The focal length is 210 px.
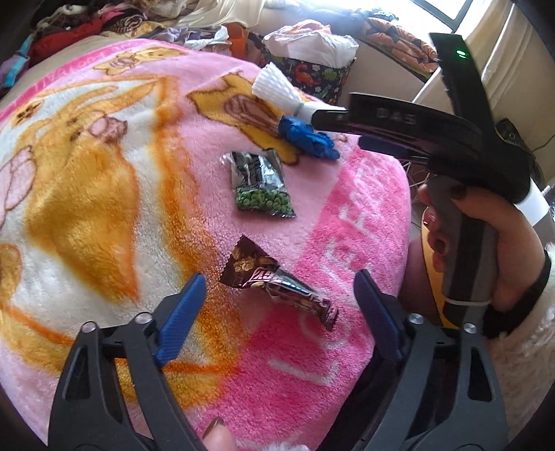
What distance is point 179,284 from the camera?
0.12 meters

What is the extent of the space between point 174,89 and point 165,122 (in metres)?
0.10

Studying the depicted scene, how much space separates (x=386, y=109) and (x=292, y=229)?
114 millimetres

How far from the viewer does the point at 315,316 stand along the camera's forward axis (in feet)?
0.45

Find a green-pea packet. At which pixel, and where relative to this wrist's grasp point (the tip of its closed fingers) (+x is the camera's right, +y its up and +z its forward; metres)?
[260, 184], offset (-0.013, 0.065, 0.042)

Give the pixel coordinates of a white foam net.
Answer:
(274,87)

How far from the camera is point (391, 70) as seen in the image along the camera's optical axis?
959 millimetres

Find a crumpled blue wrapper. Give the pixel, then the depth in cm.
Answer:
[305,137], 22.6 cm

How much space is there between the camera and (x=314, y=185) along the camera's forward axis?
0.712 feet

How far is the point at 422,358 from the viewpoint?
47 mm

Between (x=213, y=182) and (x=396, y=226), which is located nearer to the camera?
(x=213, y=182)

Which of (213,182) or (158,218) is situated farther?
(213,182)

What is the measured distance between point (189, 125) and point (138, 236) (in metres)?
0.14

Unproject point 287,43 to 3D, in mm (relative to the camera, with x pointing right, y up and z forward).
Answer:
(47, 853, 763)

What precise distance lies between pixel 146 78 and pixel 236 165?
0.863 ft

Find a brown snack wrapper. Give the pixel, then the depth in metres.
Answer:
(278, 281), 0.125 metres

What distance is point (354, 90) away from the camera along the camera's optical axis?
118.8 cm

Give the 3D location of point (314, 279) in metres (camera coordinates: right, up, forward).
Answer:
(0.028, -0.043, 0.153)

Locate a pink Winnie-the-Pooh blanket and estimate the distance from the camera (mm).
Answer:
[104, 167], 131 mm

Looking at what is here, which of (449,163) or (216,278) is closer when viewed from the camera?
(449,163)

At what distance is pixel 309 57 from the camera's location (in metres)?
0.81

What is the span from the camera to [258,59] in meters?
1.23
